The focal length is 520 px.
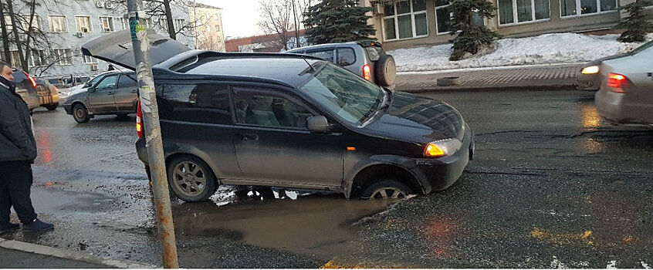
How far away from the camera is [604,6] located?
950 inches

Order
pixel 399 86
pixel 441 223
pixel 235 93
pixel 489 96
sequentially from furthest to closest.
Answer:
pixel 399 86 > pixel 489 96 > pixel 235 93 > pixel 441 223

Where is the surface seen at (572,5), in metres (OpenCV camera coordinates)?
(11.99, -6.31, 25.16)

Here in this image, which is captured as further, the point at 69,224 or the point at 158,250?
the point at 69,224

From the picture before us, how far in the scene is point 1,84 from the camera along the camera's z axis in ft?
17.0

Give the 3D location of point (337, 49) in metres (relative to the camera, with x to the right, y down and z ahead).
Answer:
(0.27, -2.06, 12.43)

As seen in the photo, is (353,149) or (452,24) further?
(452,24)

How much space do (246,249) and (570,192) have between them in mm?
3344

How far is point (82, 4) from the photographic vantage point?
56781mm

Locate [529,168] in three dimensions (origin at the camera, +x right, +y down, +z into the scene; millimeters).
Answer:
(2487, 411, 6309)

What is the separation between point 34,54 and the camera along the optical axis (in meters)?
35.8

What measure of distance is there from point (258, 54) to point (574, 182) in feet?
13.9

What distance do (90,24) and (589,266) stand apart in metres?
62.5

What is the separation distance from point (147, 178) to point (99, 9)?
5785 cm

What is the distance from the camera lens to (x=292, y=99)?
564 centimetres

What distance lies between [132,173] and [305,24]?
20.4 metres

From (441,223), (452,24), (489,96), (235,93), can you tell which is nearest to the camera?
(441,223)

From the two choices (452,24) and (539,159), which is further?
(452,24)

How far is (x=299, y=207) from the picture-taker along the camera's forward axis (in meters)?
5.86

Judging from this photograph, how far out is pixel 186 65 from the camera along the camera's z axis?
6.57m

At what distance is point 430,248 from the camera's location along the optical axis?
4316mm

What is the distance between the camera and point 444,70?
2245 cm

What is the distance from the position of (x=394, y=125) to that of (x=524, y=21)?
77.9 ft
